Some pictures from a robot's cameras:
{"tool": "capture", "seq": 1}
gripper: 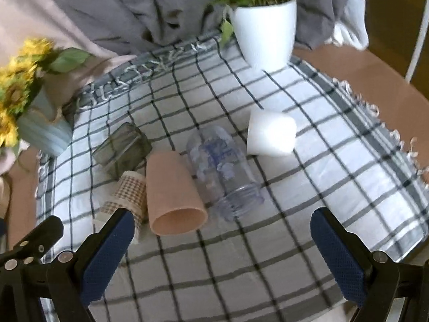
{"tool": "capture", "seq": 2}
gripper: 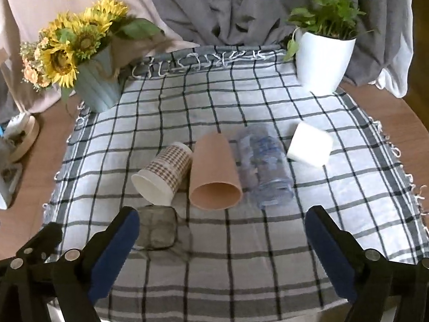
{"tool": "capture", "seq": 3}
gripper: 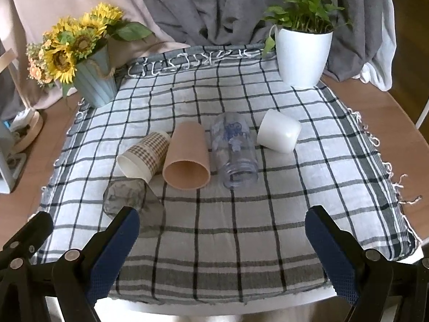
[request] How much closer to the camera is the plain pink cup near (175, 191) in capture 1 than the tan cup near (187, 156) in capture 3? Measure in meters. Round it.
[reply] 0.06 m
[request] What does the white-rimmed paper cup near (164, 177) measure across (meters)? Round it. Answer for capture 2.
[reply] around 0.06 m
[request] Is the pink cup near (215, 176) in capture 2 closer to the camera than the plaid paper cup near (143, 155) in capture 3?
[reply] yes
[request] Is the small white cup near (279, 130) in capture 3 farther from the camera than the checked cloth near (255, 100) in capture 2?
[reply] no
